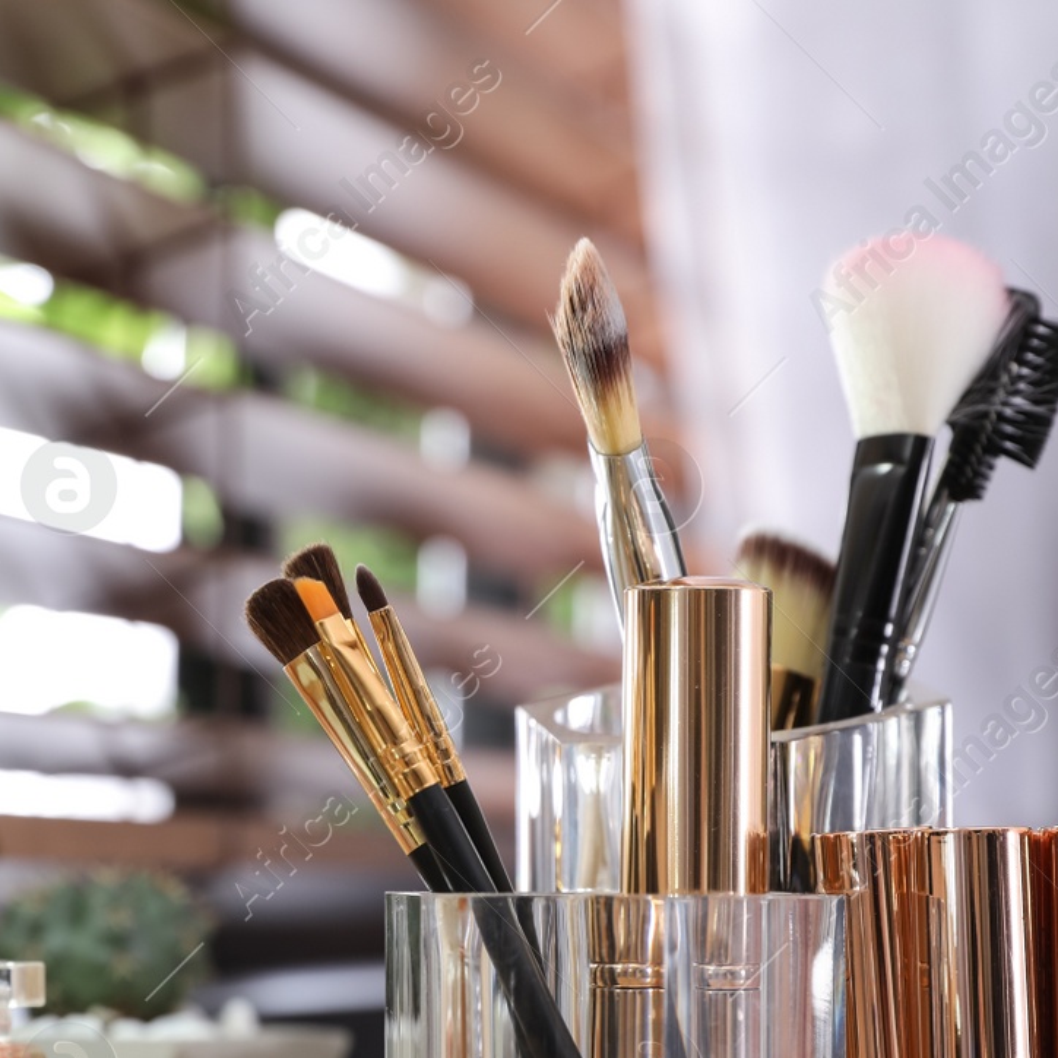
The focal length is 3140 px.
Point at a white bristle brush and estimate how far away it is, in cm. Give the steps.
Location: (895, 421)
Edges: (842, 716), (931, 234)
Span in pixels = √((931 − 842)² + (716 − 234)²) = 490 px
Real span ≈ 9.8 cm
Depth = focal length × real span / span in pixels = 3140 × 9.8 / 490 = 62.8 cm
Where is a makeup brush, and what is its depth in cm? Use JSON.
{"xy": [509, 950], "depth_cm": 56.5}
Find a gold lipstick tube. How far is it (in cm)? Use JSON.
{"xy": [705, 852], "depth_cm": 57.3}
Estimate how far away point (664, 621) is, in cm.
57.4
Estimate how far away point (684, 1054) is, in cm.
56.2
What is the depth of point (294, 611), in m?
0.58
